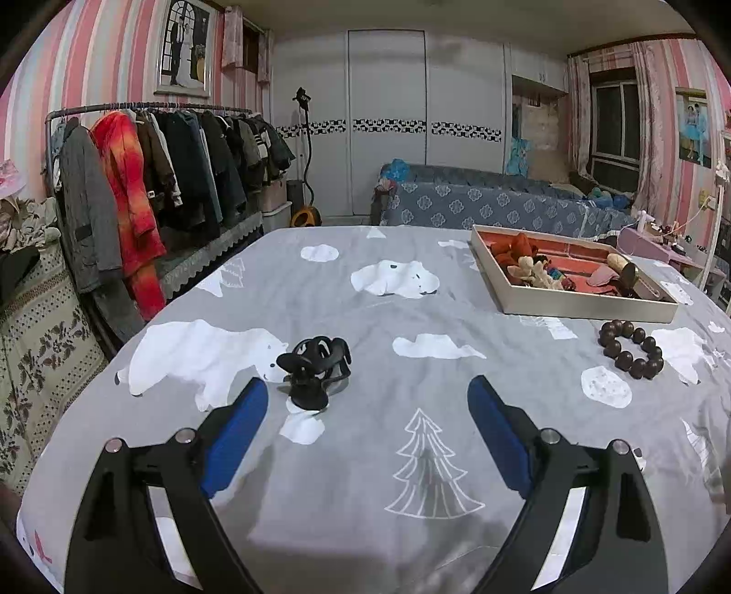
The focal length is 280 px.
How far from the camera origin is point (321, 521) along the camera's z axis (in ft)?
0.38

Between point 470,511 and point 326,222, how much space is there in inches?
135.57

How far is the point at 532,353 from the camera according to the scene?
0.23 m

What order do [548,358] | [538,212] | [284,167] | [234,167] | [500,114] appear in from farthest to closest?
[500,114] → [284,167] → [234,167] → [538,212] → [548,358]

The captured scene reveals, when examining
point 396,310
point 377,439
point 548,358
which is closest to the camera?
point 377,439

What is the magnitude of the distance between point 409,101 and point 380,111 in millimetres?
370

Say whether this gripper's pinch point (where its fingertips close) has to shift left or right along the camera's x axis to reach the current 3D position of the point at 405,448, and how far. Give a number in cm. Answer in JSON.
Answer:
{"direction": "right", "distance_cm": 2.5}

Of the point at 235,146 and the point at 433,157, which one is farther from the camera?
the point at 433,157

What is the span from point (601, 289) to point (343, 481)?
44.6 cm

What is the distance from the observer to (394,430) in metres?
0.17

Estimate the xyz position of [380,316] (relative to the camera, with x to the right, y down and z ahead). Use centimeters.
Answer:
(1.5, 1.7, 28.7)

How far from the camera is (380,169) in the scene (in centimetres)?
323.2

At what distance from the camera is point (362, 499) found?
12.8 cm

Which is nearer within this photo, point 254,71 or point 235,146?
point 235,146

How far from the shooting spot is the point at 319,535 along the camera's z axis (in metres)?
0.11

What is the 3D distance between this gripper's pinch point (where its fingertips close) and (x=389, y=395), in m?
0.08

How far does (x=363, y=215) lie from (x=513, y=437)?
11.932 feet

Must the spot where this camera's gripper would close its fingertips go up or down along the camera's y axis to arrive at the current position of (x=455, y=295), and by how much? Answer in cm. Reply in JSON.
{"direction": "up", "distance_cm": 4.0}

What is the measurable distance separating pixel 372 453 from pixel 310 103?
3746 millimetres

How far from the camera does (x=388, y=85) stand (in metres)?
2.66

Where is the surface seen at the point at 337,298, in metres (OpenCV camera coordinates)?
(-0.032, -0.002, 0.318)

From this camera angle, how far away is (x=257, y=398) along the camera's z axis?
10.1 centimetres

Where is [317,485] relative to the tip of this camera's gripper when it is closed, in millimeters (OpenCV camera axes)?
(-28, 73, 5)

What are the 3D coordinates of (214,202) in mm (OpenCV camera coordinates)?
(-903, -579, 1429)

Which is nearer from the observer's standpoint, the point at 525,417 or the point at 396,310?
the point at 525,417

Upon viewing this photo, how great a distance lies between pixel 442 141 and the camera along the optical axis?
117.17 inches

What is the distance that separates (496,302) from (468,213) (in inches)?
51.61
